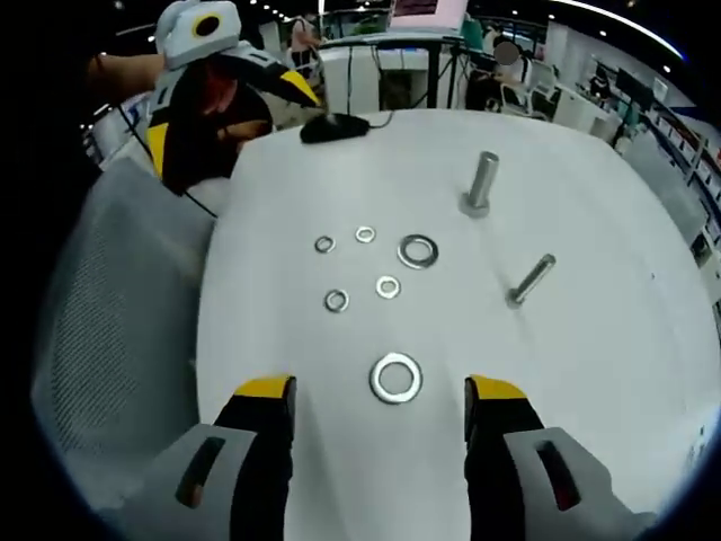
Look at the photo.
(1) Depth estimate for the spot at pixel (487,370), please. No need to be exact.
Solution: about 14 cm
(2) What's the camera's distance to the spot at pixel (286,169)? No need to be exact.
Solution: about 29 cm
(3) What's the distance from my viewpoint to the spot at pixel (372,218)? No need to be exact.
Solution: about 22 cm
